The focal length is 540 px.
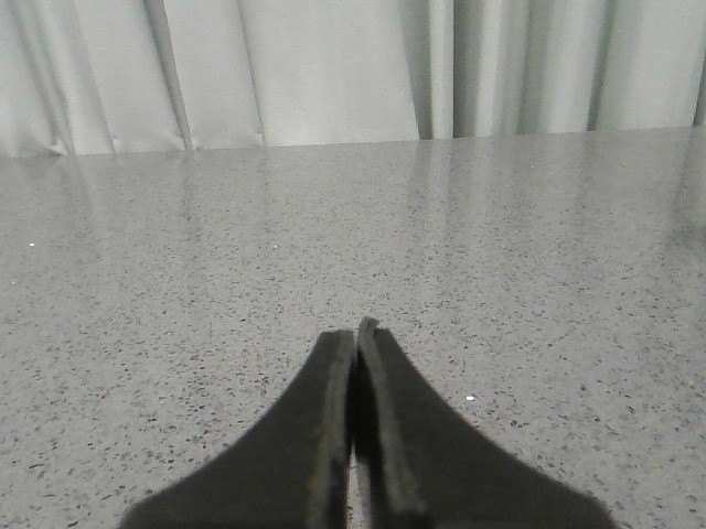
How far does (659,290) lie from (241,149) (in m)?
0.496

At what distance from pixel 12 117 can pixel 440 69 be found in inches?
20.21

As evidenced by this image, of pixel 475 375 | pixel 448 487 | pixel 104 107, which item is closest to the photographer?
pixel 448 487

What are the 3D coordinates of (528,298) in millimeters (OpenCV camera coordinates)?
(100, 33, 310)

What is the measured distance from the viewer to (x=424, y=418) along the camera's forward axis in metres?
0.080

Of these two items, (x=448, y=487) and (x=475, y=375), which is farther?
(x=475, y=375)

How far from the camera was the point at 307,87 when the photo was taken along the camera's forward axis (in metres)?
0.656

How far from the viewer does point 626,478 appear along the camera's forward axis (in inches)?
7.57

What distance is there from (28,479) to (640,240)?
375mm

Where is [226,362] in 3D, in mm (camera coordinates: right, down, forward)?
(-62, 60, 264)

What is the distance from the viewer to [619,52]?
69.6 centimetres

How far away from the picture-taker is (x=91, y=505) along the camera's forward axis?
0.624ft

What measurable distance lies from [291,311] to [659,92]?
24.19 inches

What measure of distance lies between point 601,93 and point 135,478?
0.724 m

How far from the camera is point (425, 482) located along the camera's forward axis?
6.4 cm

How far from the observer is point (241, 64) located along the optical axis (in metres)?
0.632

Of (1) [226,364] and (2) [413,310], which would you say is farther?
(2) [413,310]

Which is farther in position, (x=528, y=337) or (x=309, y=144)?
(x=309, y=144)

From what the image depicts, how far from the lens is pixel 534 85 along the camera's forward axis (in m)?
0.699

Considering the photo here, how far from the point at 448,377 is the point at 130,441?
0.137m

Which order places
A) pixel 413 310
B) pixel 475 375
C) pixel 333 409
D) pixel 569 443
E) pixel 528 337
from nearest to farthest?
pixel 333 409, pixel 569 443, pixel 475 375, pixel 528 337, pixel 413 310

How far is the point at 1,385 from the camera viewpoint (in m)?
0.255

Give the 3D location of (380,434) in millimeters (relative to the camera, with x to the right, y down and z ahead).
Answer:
(4, 29, 81)
